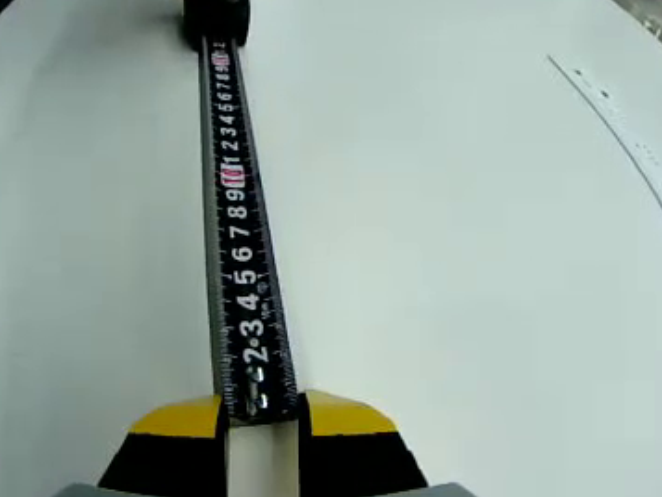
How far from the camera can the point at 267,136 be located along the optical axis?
0.648ft

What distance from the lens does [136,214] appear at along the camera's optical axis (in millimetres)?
161

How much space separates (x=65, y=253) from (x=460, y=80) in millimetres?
270

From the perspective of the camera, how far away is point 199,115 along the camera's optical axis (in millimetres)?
199

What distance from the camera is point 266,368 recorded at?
12.0cm

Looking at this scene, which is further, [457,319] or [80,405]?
[457,319]

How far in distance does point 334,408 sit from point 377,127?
0.524ft

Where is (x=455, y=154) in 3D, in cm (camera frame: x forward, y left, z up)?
(21.2, -7.2, 5.1)

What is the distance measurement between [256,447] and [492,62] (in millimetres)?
317

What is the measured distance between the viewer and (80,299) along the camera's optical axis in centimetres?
13.6

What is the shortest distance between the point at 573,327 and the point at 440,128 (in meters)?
0.13

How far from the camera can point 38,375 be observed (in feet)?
0.38

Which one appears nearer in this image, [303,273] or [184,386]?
[184,386]

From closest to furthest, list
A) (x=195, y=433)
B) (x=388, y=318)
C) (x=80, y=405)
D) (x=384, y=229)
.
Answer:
1. (x=195, y=433)
2. (x=80, y=405)
3. (x=388, y=318)
4. (x=384, y=229)

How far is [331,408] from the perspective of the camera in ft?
0.33

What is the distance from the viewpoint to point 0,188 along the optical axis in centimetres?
15.4

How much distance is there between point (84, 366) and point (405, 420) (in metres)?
0.12

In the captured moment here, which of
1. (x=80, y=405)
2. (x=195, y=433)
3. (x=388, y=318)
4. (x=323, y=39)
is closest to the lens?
(x=195, y=433)

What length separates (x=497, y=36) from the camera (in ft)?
1.04

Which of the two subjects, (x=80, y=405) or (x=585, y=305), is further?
(x=585, y=305)

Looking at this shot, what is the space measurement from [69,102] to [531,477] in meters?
0.32

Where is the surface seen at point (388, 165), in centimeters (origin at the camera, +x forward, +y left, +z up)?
(19.8, -3.0, 4.2)

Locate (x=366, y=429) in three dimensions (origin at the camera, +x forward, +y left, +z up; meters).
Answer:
(0.092, -0.010, -0.045)
